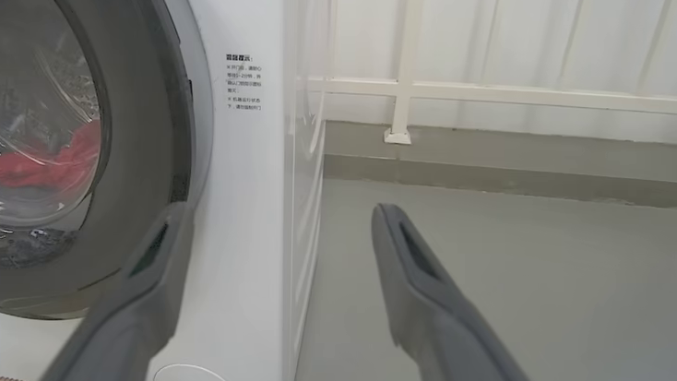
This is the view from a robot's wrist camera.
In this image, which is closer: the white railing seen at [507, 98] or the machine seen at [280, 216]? The machine
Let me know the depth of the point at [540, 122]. Roughly 127.8 cm
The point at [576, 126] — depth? Roughly 127.8 cm
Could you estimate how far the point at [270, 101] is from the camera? Roughly 35.0 cm
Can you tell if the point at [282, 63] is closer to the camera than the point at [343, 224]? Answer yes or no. Yes
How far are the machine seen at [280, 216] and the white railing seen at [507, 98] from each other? Roughly 93.3 cm
